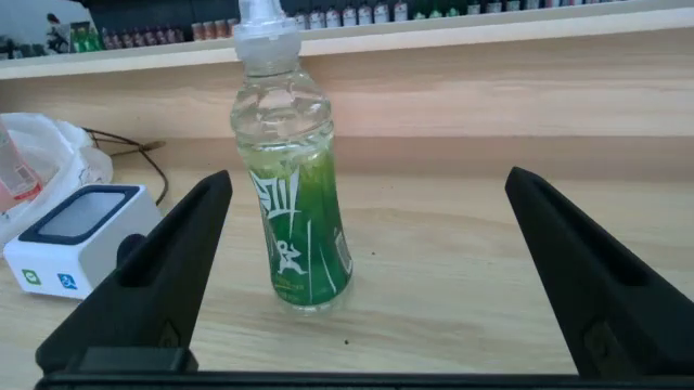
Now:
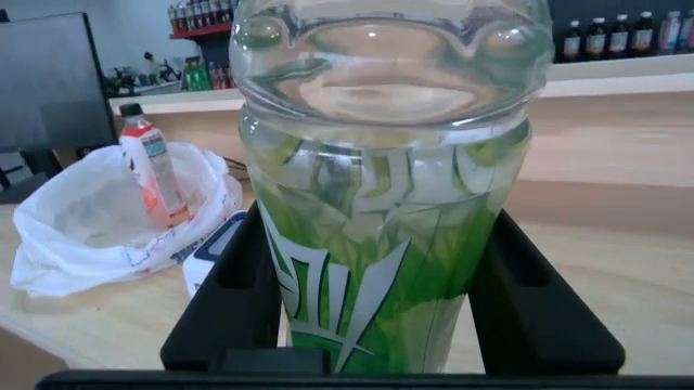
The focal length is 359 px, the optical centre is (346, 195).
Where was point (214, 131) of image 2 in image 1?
[84, 101]
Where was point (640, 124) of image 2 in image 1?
[499, 75]
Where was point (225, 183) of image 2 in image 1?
[82, 156]
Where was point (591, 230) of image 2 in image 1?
[456, 179]
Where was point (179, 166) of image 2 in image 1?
[24, 139]
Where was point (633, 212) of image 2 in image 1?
[495, 161]
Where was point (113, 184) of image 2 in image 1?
out of view
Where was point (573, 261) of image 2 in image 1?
[433, 210]
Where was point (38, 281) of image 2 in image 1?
out of view
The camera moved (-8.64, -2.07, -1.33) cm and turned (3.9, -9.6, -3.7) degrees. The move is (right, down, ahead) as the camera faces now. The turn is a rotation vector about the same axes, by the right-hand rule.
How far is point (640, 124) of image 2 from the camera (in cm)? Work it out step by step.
Match in image 1: (499, 75)
Lens distortion: small
With the camera's turn undone = (499, 75) rotated by (-3.9, 9.6, 3.7) degrees = (580, 105)
Shift in x = 580 - 640 = -60 px
Pixels from centre = 580 - 346 = 234 px
Depth = (focal length * move right - pixels from centre * move ahead) / shift = (359 * (-8.64) - 234 * (-1.33)) / (-60) = (-3101.76 - (-311.22)) / (-60) = -2790.54 / (-60) = 46.5 cm
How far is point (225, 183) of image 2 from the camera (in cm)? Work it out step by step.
Match in image 1: (82, 156)
Lens distortion: small
With the camera's turn undone = (82, 156) rotated by (-3.9, 9.6, 3.7) degrees = (168, 170)
Shift in x = 168 - 225 = -57 px
Pixels from centre = 168 - 346 = -178 px
Depth = (focal length * move right - pixels from centre * move ahead) / shift = (359 * (-8.64) - (-178) * (-1.33)) / (-57) = (-3101.76 - 236.74) / (-57) = -3338.5 / (-57) = 58.6 cm
